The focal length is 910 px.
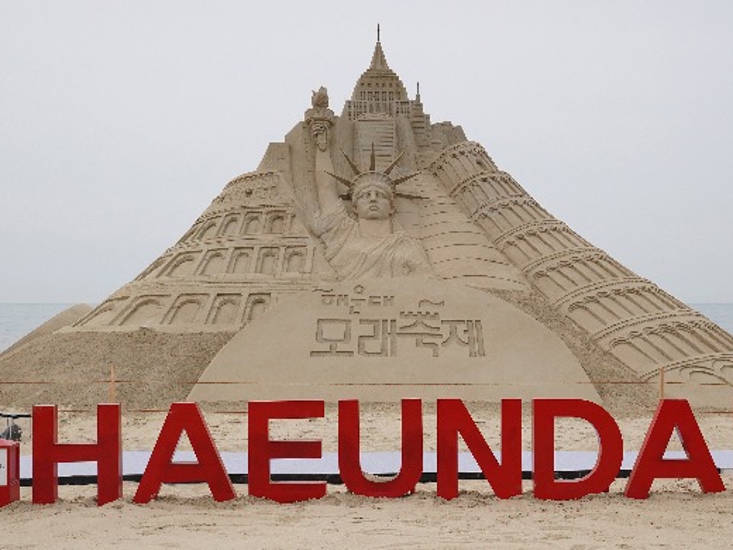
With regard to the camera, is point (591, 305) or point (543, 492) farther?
point (591, 305)

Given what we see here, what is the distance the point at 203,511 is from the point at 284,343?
29.0 feet

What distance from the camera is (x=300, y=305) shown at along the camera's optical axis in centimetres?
1831

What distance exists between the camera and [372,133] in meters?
24.3

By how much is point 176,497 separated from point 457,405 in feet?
10.0

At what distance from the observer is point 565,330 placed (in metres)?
18.9

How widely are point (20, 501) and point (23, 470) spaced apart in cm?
159

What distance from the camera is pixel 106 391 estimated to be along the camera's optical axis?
17717 mm

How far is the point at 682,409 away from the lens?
8780mm

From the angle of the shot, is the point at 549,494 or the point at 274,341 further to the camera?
the point at 274,341

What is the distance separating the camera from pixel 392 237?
20945 millimetres

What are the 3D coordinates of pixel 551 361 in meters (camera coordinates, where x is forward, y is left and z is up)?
(17.22, -3.53, -1.65)

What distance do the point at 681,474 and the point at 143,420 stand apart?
9.94 m

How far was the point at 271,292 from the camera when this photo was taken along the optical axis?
64.2 feet

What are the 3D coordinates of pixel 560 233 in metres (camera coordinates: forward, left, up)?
(21.54, -4.62, 0.99)

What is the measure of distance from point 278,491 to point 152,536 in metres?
1.48

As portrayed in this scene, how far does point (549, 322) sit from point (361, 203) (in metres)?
5.43

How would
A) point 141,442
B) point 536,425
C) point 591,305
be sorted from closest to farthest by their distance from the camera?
1. point 536,425
2. point 141,442
3. point 591,305

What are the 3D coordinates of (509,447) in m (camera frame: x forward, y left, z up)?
(9.01, -1.43, -1.72)

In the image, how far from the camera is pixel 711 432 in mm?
14386

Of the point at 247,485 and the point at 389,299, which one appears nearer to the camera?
the point at 247,485

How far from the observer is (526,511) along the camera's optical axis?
28.6 feet

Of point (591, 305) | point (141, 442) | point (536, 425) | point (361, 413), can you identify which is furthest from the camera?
point (591, 305)
